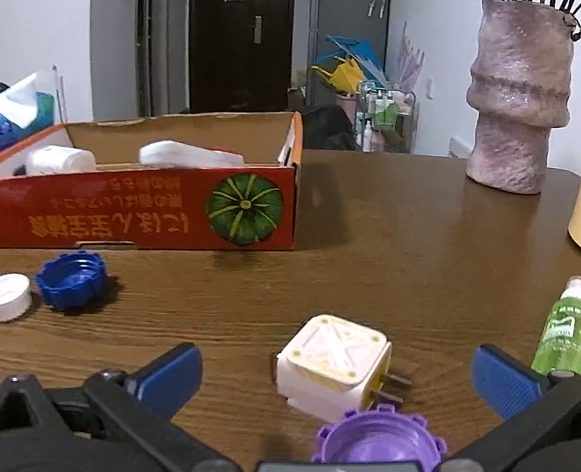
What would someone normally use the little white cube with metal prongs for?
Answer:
It plugs into a wall socket to supply electrical power.
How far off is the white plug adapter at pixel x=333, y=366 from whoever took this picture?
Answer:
It's roughly 7.0 inches from the lens.
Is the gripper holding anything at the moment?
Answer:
No, nothing
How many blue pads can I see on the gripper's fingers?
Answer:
Two
